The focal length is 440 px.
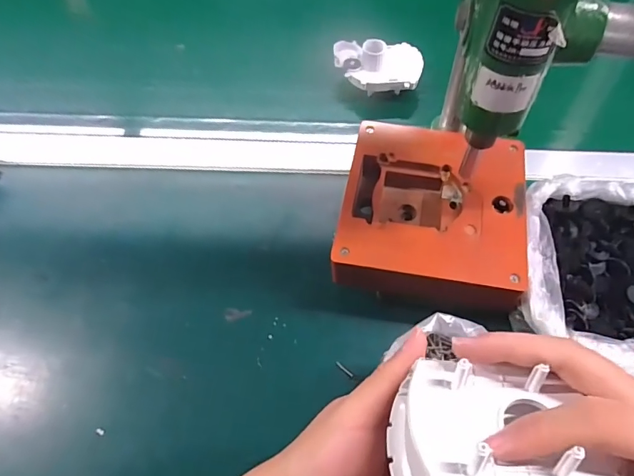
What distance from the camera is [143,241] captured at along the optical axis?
1.469ft

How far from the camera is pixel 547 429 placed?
157mm

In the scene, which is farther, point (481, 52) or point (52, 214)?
point (52, 214)

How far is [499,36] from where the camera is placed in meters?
0.216

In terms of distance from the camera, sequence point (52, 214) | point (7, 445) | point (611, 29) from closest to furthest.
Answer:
1. point (611, 29)
2. point (7, 445)
3. point (52, 214)

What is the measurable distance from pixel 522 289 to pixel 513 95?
14.8cm

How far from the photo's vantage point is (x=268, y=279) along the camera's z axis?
41.4 centimetres

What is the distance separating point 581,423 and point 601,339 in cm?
19.0

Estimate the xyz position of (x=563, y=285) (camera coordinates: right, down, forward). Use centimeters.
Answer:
(19.6, 3.8, 33.6)

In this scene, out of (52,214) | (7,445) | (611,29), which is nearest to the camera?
(611,29)

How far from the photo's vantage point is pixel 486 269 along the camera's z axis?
0.332 meters

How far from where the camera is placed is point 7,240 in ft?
1.473

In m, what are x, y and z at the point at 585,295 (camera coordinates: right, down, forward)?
(0.218, 0.047, 0.342)

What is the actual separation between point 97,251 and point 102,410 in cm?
14.8

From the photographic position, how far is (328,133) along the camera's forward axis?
0.497 m

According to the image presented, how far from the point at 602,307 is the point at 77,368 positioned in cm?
44.1

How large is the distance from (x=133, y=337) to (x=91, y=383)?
1.79 inches

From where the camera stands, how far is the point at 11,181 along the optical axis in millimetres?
495

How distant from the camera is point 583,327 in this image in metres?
0.328

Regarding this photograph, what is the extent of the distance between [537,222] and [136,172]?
0.413m

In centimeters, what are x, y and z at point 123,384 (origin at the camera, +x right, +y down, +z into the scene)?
(-15.6, 11.9, 37.7)

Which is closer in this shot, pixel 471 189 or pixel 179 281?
pixel 471 189
